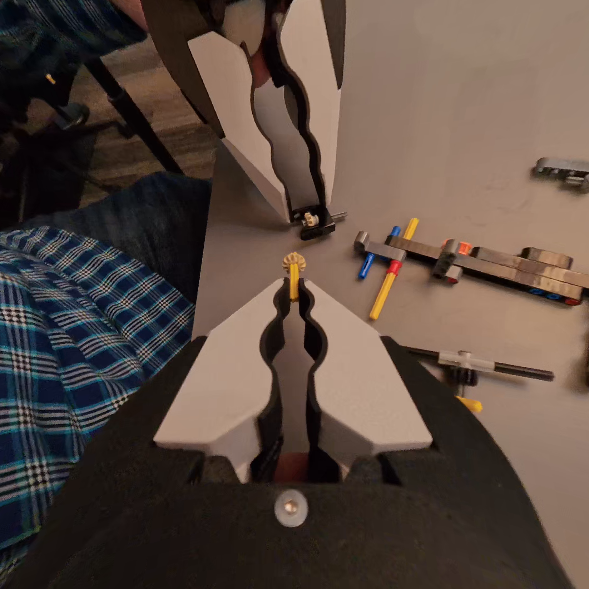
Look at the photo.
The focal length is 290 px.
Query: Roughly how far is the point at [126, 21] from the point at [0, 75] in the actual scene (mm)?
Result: 103
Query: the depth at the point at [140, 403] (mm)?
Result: 71
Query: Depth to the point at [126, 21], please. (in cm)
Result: 19.4
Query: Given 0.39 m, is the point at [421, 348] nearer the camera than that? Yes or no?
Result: Yes
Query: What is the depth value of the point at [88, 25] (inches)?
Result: 7.5
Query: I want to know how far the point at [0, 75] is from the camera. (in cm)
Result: 21.1
